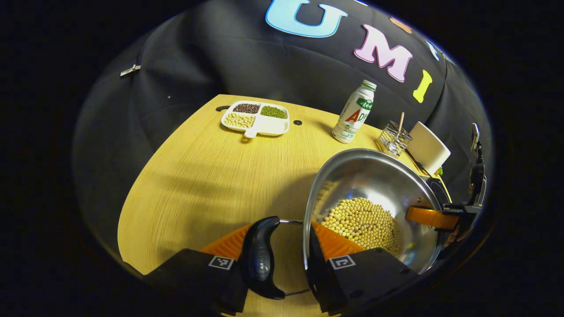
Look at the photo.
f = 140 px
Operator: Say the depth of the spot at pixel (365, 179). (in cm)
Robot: 22.3
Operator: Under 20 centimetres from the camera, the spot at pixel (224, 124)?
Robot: no
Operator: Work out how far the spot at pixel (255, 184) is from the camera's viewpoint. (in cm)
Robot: 20.7
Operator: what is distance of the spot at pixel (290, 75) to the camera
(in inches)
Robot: 17.9
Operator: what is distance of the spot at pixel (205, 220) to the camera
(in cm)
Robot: 14.5
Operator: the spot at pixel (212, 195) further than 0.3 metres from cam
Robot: no
